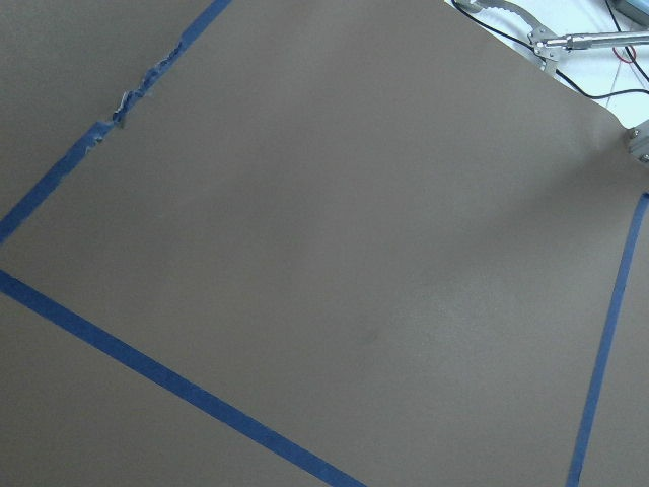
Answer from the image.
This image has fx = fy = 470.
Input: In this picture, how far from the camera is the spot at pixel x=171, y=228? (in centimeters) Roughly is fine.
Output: 30 cm
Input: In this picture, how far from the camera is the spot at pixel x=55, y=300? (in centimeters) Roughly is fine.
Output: 26 cm
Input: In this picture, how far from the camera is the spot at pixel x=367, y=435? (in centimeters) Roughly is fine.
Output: 29 cm
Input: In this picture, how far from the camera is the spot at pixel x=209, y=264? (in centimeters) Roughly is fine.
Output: 30 cm
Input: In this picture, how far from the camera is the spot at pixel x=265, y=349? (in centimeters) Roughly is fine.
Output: 29 cm
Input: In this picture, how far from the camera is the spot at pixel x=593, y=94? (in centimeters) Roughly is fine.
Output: 62 cm
